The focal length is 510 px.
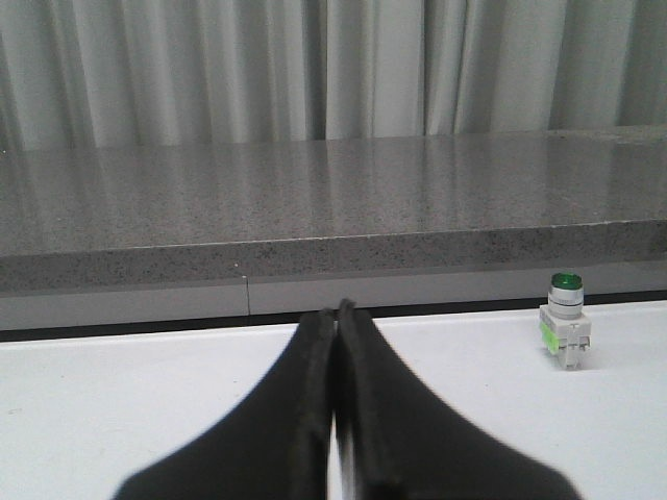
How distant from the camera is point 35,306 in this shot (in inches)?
20.61

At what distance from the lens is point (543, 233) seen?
52.4 centimetres

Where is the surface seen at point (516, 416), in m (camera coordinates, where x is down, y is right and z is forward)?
(0.146, 0.141, 0.398)

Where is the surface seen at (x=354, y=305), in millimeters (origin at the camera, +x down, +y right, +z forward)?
(85, 22, 552)

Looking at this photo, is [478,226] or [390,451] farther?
[478,226]

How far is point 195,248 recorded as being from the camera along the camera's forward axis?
50.9 cm

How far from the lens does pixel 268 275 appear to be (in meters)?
0.53

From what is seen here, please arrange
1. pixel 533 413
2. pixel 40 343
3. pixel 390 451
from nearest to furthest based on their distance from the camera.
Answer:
pixel 390 451, pixel 533 413, pixel 40 343

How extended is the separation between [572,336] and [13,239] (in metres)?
0.56

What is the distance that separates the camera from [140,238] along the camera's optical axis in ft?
1.75

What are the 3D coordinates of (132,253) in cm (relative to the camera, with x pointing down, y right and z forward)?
(2.6, -19.9, 50.6)

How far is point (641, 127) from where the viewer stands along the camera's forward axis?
1140 millimetres

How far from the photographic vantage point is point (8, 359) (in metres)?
0.50

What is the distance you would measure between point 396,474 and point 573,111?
133.8 centimetres

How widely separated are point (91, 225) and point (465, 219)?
1.372 ft

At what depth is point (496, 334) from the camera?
51.2 centimetres

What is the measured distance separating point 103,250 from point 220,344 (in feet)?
0.48

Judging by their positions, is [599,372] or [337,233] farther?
[337,233]

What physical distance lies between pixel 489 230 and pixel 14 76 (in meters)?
1.02

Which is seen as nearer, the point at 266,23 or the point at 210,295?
the point at 210,295

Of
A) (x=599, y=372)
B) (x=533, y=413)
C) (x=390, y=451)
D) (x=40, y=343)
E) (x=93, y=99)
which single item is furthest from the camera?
(x=93, y=99)

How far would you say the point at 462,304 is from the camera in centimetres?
55.6

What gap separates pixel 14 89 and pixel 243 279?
0.85 metres
